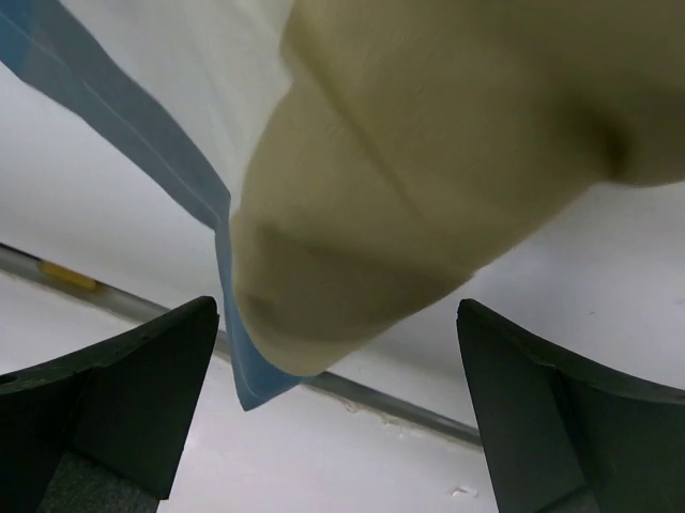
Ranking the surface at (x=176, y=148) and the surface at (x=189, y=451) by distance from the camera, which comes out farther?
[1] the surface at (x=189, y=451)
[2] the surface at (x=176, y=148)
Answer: [1] the surface at (x=189, y=451)
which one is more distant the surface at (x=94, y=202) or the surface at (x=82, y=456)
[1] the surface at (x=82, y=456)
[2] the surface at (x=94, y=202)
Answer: [2] the surface at (x=94, y=202)
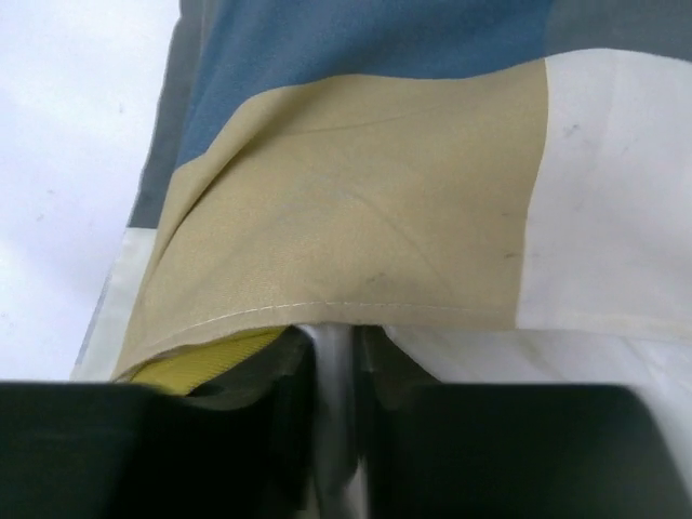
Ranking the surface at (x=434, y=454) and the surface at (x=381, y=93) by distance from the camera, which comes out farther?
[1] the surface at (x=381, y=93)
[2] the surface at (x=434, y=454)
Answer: [1] the surface at (x=381, y=93)
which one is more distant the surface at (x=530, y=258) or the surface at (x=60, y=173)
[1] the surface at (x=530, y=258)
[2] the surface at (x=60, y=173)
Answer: [2] the surface at (x=60, y=173)
